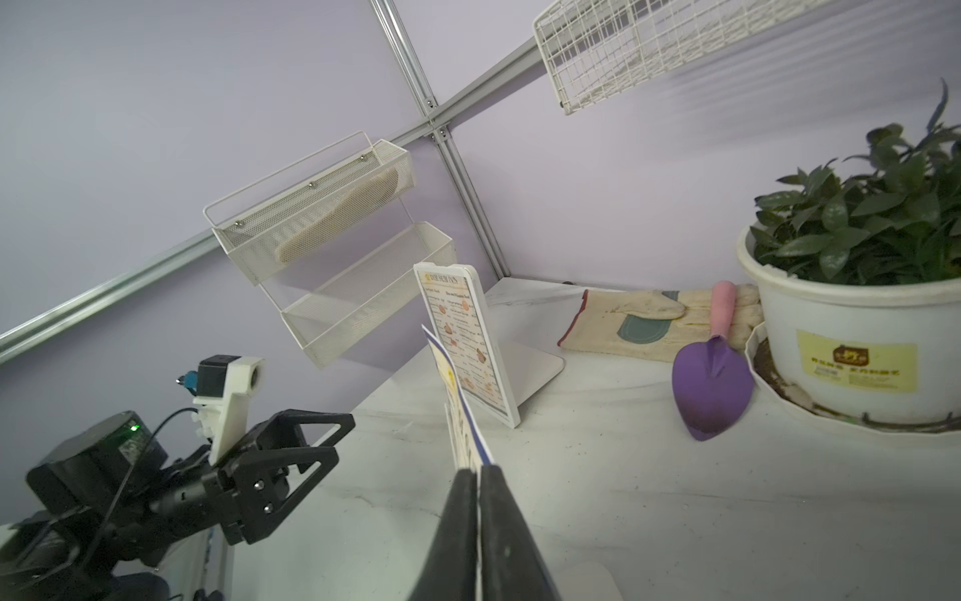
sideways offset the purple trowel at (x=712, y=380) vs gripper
right: 24.7 cm
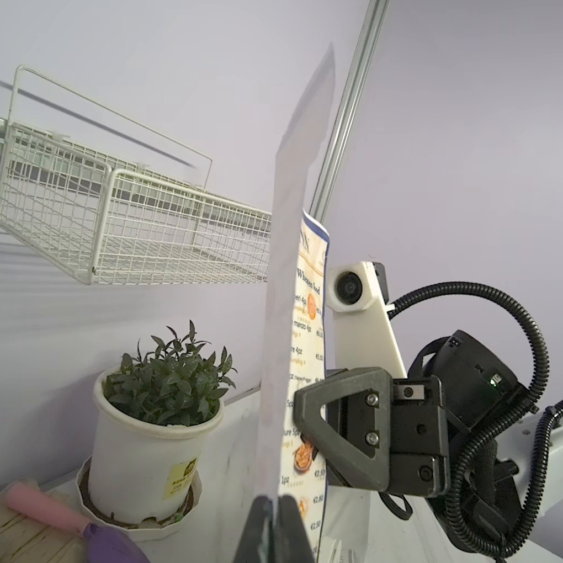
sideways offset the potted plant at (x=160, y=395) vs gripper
left: 14.1 cm
